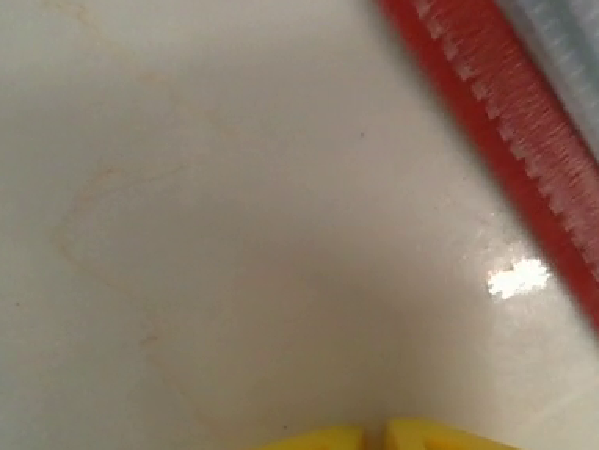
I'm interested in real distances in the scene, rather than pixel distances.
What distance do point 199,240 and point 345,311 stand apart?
0.071ft

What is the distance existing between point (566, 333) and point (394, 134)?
0.039m

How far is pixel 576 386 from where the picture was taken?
0.088 meters

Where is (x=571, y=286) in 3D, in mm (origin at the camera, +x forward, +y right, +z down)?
(83, 38, 9)

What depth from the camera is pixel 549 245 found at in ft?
0.267

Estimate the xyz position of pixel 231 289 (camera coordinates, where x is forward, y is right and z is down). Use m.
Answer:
(0.083, -0.009, 0.008)

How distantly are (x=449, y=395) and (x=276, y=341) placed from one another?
26 mm

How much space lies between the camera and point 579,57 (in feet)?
0.241

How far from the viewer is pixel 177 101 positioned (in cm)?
7.6

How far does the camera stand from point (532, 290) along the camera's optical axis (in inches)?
3.28

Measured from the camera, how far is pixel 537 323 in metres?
0.085

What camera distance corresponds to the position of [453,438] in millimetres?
79

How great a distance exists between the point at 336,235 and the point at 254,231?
1.1 cm

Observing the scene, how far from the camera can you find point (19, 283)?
83mm

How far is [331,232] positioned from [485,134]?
2.4cm

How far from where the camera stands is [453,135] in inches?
3.04

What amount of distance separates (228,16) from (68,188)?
0.095 feet

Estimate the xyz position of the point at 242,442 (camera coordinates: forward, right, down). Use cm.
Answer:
(9.0, -0.8, 3.1)
